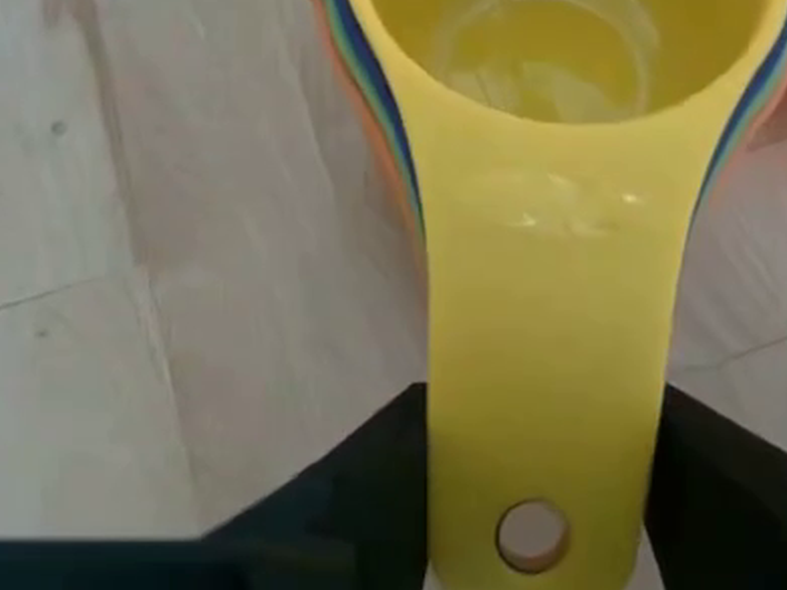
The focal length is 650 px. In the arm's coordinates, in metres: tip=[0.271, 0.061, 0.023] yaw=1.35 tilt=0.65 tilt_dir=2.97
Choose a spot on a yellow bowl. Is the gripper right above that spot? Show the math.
Yellow bowl: at (568, 57)
Spot straight below the gripper: (527, 405)
Gap right in the picture ≈ 0.008 m
Gap up in the picture ≈ 0.059 m
Picture right, in the arm's axes = (cos(yaw), sin(yaw)) = (cos(1.35), sin(1.35)) = (0.219, 0.976)
Picture up, in the arm's axes = (-sin(yaw), cos(yaw)) = (-0.976, 0.219)
Move = gap right × picture right + gap up × picture up = 0.008 × (0.219, 0.976) + 0.059 × (-0.976, 0.219) = (-0.056, 0.021) m
Goal = tip + move = (0.271, 0.061) + (-0.056, 0.021) = (0.215, 0.082) m
Length of the move = √((-0.056)² + 0.021²) = 0.060 m
Lined up (within 0.02 m)? 0.060 ≥ 0.02, so no
